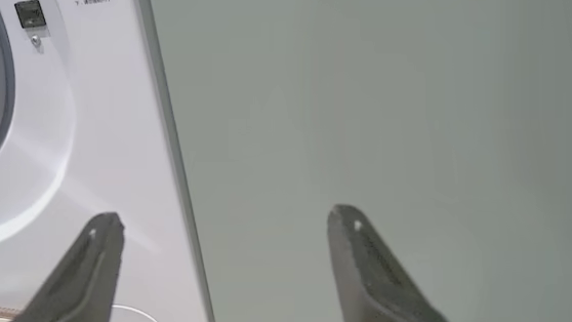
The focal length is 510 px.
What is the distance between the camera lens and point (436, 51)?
0.40 metres

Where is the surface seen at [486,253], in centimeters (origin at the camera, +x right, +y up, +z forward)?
(19.4, -9.1, 51.6)

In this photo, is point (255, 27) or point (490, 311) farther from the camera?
point (490, 311)

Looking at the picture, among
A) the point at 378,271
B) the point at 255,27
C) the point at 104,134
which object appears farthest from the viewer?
the point at 104,134

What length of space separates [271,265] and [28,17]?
1.073ft

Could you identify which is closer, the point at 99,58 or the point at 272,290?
the point at 99,58

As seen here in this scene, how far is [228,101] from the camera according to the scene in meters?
0.42

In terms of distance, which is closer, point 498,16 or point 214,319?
point 498,16

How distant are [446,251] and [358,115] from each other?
0.595 ft

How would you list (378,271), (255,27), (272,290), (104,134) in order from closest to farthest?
(378,271) < (255,27) < (104,134) < (272,290)

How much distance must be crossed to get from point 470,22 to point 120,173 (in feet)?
1.05

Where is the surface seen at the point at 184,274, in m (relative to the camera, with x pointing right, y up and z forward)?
(-0.110, -0.122, 0.529)

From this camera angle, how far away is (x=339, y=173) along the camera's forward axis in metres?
0.46

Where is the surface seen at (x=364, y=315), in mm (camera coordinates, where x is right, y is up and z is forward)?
(13, -26, 85)

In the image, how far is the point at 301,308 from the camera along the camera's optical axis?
557 mm

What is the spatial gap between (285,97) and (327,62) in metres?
0.04

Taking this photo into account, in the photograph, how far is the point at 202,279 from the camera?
543mm

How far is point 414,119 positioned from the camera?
432mm

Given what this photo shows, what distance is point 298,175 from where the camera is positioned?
46.1cm

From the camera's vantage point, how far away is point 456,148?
0.45 metres

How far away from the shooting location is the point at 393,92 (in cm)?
41.8

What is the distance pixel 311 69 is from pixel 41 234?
0.33 meters

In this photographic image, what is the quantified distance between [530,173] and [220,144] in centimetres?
27.2
